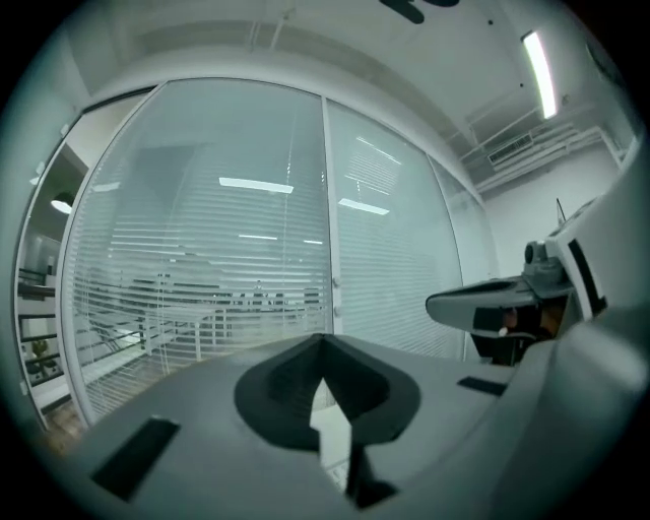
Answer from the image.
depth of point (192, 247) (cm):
33
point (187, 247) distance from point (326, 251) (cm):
40
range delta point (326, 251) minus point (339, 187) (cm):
-8
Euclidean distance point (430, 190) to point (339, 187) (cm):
75
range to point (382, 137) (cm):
79
